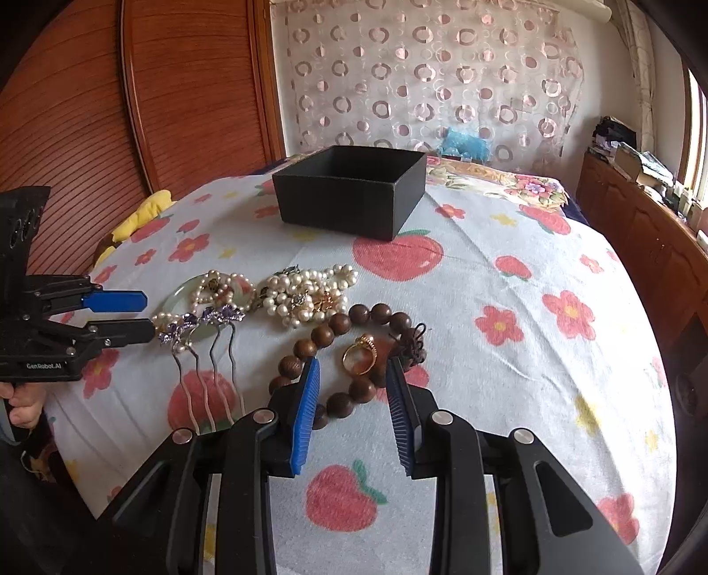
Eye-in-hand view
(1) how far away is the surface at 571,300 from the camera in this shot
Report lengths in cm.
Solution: ~17.5 centimetres.
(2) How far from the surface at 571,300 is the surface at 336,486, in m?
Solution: ~0.222 metres.
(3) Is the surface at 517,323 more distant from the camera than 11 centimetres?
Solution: Yes.
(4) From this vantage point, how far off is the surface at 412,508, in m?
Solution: ~0.094 metres.
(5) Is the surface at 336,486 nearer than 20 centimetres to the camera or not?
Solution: Yes.
